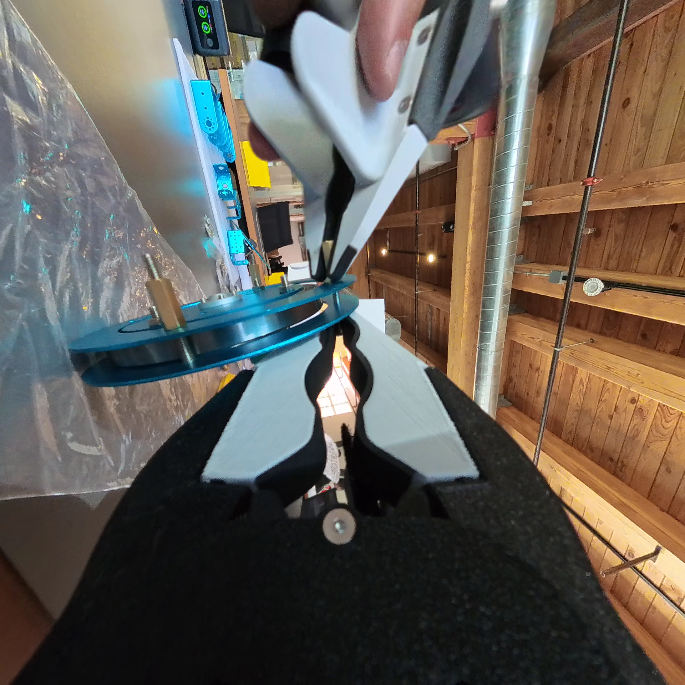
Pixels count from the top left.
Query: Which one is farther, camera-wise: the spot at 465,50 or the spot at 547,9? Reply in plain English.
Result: That's the spot at 547,9.
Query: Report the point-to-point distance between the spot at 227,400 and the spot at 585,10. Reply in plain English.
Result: About 337cm apart.
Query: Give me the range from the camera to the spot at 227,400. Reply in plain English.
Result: About 8cm from the camera.
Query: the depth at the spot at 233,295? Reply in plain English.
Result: About 13cm.
